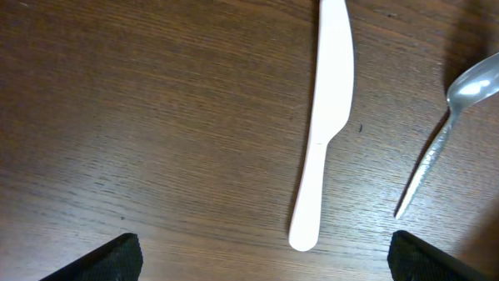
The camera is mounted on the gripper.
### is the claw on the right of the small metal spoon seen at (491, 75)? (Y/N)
N

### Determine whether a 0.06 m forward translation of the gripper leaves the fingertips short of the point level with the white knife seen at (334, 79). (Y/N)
Y

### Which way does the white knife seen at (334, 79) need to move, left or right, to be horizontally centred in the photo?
left

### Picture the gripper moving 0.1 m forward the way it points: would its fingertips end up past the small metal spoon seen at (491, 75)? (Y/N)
Y

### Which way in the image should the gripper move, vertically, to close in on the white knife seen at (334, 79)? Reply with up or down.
up

